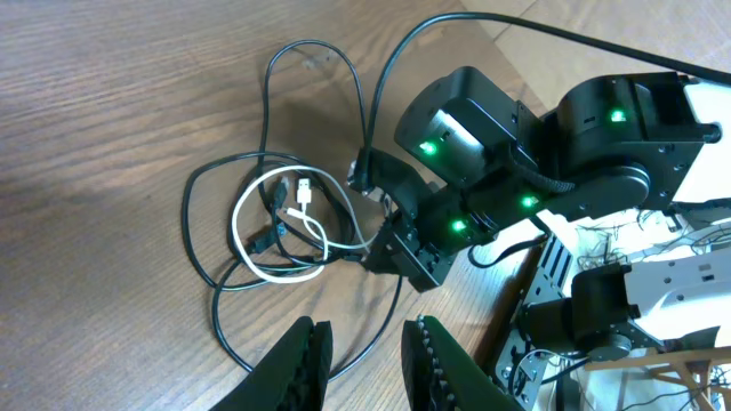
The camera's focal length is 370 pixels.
Tell me the distance from the camera to the spot at (626,153).
Its depth is about 209 mm.

Tell me how far into the scene the spot at (486,48) sits, measured from the camera.
812 mm or so.

Say which is more distant from the camera: the spot at (147,290) or the spot at (629,239).
The spot at (629,239) is the more distant one.

Which sits closer to the camera, the spot at (597,235) or the spot at (151,244), in this frame?
That's the spot at (151,244).

how far away is the spot at (226,351) from the camera in this shot
305 mm, roughly.

Length of the straight line joining the spot at (626,153) and the spot at (151,244)?
Just about 349 mm.

